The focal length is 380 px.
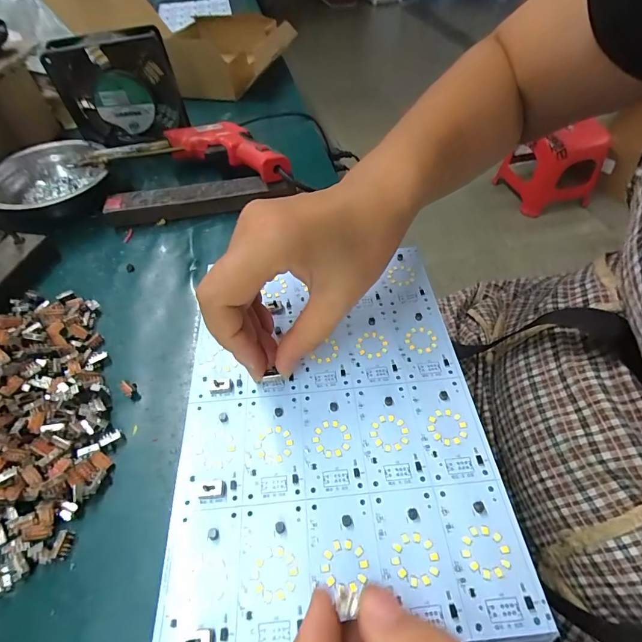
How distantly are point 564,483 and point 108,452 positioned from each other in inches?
11.61

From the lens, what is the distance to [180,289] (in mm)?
332

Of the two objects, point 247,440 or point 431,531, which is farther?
point 247,440

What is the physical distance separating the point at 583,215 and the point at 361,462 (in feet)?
5.28

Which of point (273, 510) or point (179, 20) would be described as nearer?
point (273, 510)

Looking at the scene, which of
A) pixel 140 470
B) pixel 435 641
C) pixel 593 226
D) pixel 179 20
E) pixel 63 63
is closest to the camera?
pixel 435 641

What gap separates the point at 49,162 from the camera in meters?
0.43

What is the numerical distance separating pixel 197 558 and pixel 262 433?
6.5 cm

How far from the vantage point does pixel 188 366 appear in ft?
0.93

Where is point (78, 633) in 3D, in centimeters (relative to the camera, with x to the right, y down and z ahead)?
(-11.8, 15.2, 18.6)

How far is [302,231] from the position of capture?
0.586 ft

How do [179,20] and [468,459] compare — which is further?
[179,20]

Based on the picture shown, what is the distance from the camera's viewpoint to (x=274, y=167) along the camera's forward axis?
37.8 centimetres

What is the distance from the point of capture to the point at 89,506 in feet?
0.73

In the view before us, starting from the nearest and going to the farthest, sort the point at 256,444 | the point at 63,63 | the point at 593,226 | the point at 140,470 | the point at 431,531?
the point at 431,531
the point at 256,444
the point at 140,470
the point at 63,63
the point at 593,226

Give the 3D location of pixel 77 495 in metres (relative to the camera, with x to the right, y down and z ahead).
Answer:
(-0.140, 0.100, 0.221)

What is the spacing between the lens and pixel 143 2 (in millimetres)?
648

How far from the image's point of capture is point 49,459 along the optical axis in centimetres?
22.9

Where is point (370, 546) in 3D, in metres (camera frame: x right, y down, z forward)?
(0.023, 0.104, 0.178)

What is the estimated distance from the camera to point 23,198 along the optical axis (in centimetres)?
41.6

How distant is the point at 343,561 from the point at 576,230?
157.0cm

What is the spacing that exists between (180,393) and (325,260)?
15.0 cm

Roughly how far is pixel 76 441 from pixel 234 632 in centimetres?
15.1
